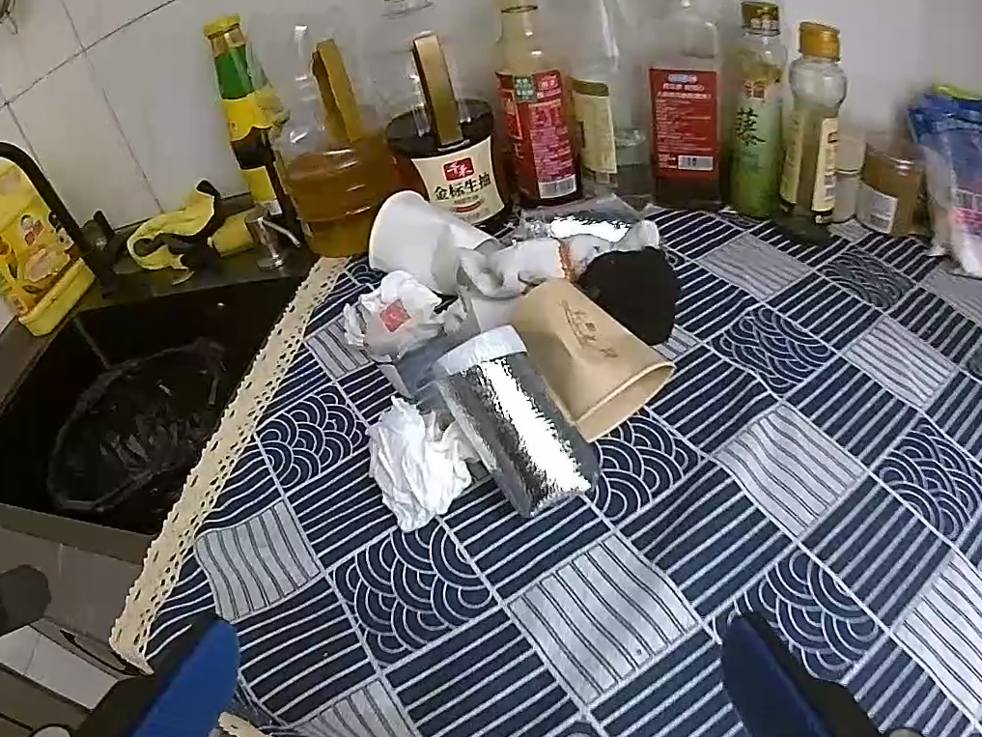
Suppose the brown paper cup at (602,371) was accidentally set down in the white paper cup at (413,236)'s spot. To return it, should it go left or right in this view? Right
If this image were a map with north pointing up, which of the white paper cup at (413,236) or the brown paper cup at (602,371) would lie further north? The white paper cup
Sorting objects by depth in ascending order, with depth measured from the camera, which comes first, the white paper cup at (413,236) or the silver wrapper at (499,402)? The silver wrapper
